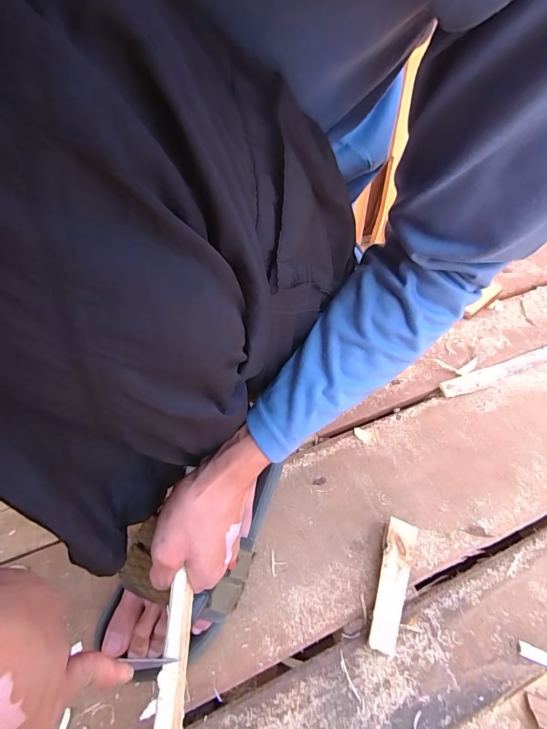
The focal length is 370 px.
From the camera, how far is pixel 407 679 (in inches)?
13.10

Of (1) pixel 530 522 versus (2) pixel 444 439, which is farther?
(2) pixel 444 439

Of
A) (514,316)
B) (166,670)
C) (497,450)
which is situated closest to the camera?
(166,670)

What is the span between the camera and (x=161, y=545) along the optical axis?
0.271 m

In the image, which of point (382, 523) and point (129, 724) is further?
point (382, 523)

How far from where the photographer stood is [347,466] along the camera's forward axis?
1.557ft

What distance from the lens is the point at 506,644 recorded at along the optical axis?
34.6 centimetres

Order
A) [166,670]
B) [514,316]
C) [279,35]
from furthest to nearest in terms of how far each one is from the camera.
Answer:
[514,316] → [166,670] → [279,35]

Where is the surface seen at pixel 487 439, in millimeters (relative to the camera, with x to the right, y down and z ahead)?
(282, 98, 491)

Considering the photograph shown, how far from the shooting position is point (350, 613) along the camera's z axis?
37.4cm

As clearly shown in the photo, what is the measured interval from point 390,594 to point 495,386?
343mm

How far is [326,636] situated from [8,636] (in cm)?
30.8

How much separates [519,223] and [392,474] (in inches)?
13.52

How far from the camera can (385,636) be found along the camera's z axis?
336mm

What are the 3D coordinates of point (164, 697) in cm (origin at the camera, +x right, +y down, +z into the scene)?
(-7.7, 23.5, 26.4)

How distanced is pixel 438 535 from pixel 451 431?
0.466 feet

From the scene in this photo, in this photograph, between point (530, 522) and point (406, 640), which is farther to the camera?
point (530, 522)

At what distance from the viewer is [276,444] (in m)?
0.279

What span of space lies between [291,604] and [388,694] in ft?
0.350

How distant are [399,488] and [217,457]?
26.7 centimetres

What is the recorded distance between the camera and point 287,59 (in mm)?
153

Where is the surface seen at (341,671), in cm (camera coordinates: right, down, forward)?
(6.2, 27.7, 33.8)

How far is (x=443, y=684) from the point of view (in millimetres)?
329
